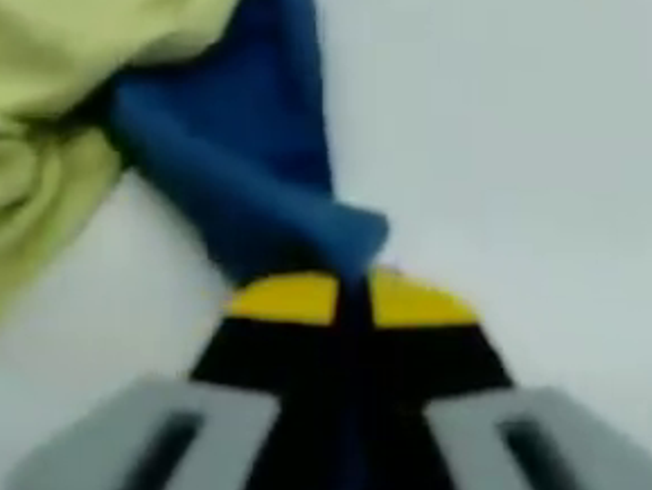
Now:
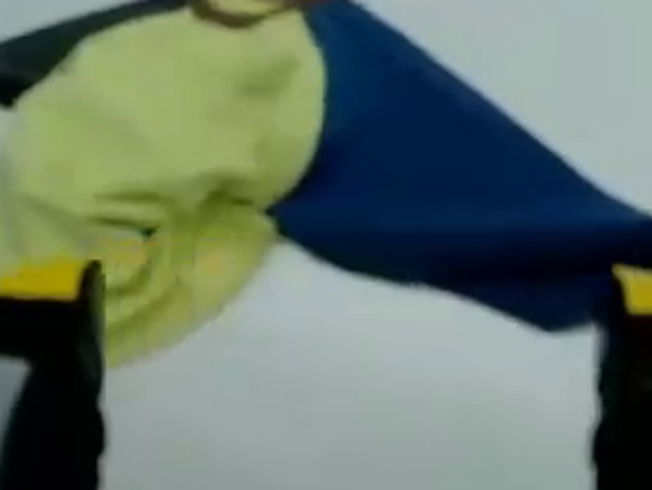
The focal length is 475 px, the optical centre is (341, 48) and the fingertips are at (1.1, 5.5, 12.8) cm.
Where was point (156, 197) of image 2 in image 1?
[43, 102]
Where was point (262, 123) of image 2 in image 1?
[169, 33]
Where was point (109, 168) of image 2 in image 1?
[2, 74]
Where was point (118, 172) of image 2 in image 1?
[11, 78]
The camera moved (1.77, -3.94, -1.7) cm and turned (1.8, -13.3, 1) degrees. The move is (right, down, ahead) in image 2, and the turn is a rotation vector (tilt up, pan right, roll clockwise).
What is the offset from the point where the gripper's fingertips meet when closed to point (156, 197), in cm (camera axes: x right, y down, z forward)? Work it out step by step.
In image 1: (43, 102)
Lens distortion: too large to triangulate
Estimated depth ~ 22.3 cm
Right of the camera ~ -9.5 cm
Down from the camera ~ 7.6 cm
Offset = (right, down, depth) - fingertips = (-9.5, 7.6, 22.3) - (1.1, 5.5, 12.8) = (-10.6, 2.1, 9.5) cm
Between the fingers? no
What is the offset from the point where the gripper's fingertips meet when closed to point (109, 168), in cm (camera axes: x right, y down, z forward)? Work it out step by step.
In image 1: (2, 74)
Lens distortion: too large to triangulate
Estimated depth ~ 21.9 cm
Right of the camera ~ -11.9 cm
Down from the camera ~ 6.2 cm
Offset = (right, down, depth) - fingertips = (-11.9, 6.2, 21.9) - (1.1, 5.5, 12.8) = (-13.0, 0.7, 9.1) cm
Between the fingers? no
